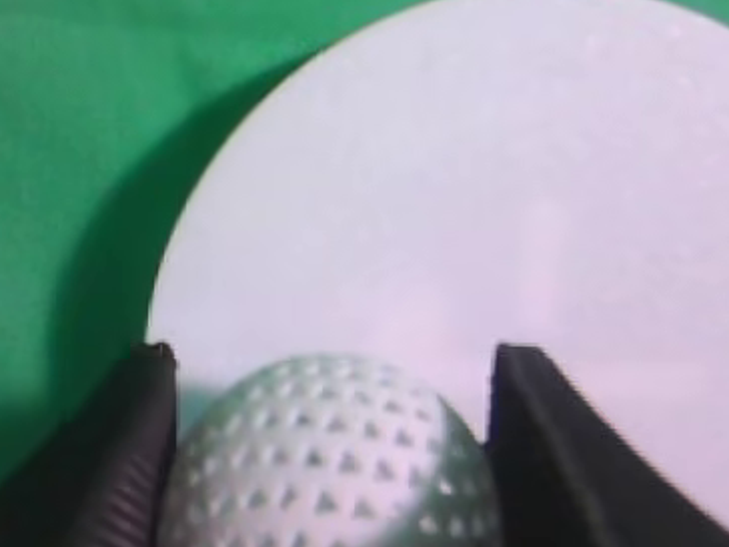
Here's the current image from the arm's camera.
Compare the spot at pixel (x=165, y=473) with the spot at pixel (x=299, y=33): which one is closer to the camera? -> the spot at pixel (x=165, y=473)
Tell me the distance from the viewpoint to the spot at pixel (x=1, y=273). -> 7.0 in
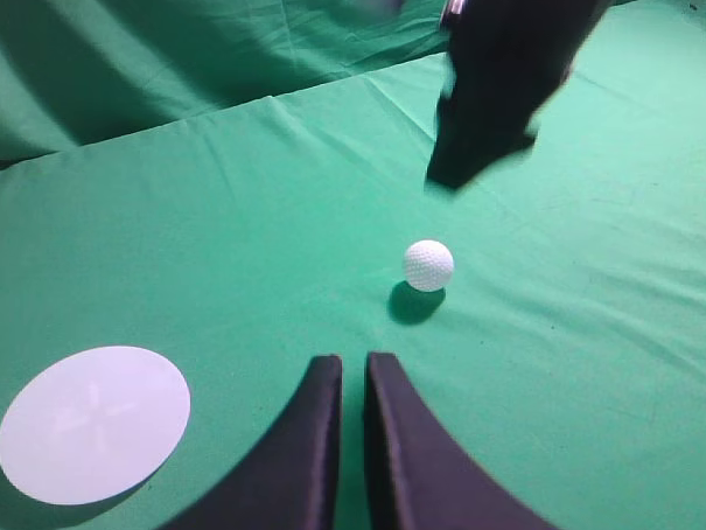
Compare the spot at pixel (x=613, y=110) with the spot at pixel (x=512, y=238): which one is closer to the camera? -> the spot at pixel (x=512, y=238)
Tell me the distance from the viewpoint to the spot at pixel (x=459, y=419). -> 14.6 in
